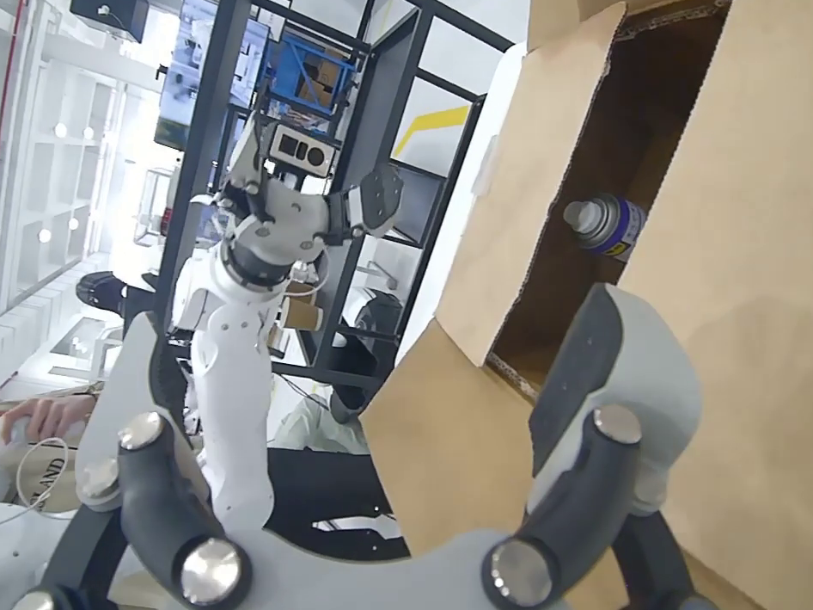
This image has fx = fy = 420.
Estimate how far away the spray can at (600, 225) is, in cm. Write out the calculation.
Physical size ≈ 4.3 cm
Edge pixels: (588, 251), (614, 197)
Size in the image = sqrt((614 - 588)^2 + (251 - 197)^2) = 60 px
Depth = focal length * physical size / size in the image = 420 * 4.3 / 60 = 30.1 cm
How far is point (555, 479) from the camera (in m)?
0.071
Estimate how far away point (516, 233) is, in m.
0.282
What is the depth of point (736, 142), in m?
0.164
